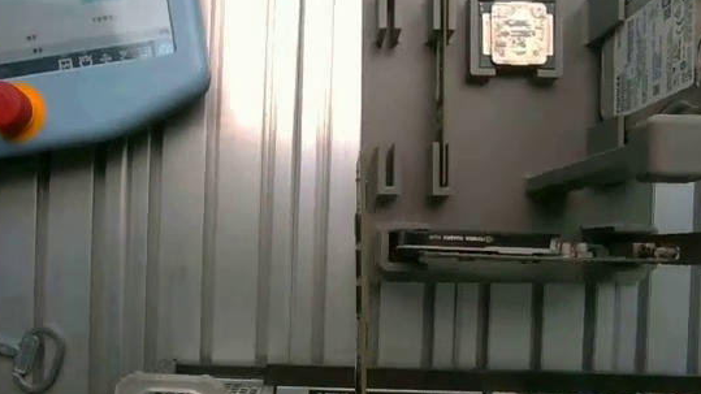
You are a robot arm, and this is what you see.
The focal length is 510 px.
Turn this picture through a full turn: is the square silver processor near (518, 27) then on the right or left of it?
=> Right
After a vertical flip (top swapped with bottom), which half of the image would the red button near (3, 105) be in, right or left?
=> Left
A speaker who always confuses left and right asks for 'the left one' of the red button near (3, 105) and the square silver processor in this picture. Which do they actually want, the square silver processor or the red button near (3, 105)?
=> The square silver processor
